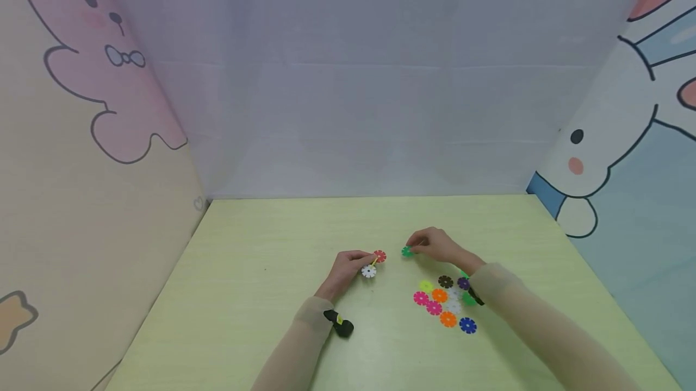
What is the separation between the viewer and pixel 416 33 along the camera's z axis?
53.0cm

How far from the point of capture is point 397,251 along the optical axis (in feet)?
2.110

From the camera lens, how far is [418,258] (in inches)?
24.80

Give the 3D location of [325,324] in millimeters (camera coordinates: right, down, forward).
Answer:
(-44, 262, 474)

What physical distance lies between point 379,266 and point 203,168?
0.576m

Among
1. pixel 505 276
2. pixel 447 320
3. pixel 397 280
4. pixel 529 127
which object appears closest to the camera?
pixel 505 276

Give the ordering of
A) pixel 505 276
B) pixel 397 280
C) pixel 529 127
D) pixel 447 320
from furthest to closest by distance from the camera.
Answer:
pixel 529 127, pixel 397 280, pixel 447 320, pixel 505 276

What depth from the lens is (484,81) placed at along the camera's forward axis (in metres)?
0.610

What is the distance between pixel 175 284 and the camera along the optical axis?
61.2cm

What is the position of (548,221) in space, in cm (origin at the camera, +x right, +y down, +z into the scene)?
(53.5, 7.8, 69.7)

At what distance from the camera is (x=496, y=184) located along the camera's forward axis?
76.4cm

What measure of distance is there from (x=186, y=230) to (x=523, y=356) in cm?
80.9

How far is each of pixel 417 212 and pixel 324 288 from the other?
376 millimetres

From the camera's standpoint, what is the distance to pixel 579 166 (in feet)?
2.037

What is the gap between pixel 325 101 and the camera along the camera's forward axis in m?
0.589

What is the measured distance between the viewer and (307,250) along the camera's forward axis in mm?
667

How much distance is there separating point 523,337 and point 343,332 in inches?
12.04

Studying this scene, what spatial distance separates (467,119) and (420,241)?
1.175 ft

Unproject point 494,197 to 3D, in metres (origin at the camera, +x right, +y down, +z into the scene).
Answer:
(0.432, 0.008, 0.775)

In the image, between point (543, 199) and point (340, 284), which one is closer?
point (340, 284)

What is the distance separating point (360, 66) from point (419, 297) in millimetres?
564

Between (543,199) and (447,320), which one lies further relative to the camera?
(543,199)
